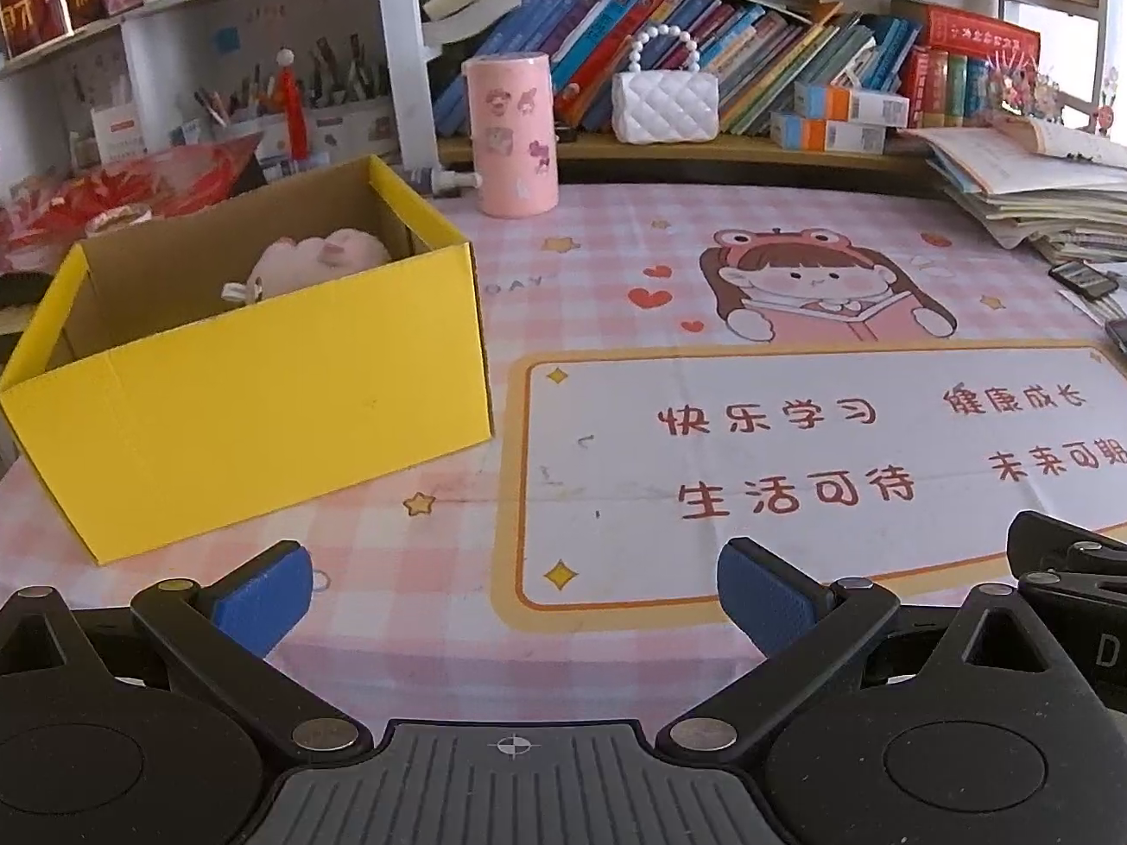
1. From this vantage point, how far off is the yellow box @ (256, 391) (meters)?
Maybe 0.283 meters.
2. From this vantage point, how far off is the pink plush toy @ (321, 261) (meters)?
Maybe 0.389 meters.
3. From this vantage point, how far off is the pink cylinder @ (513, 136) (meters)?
Maybe 0.591 meters.
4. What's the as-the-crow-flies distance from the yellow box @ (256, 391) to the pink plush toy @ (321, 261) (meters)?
approx 0.134 meters
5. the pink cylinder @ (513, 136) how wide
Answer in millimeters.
86 millimeters
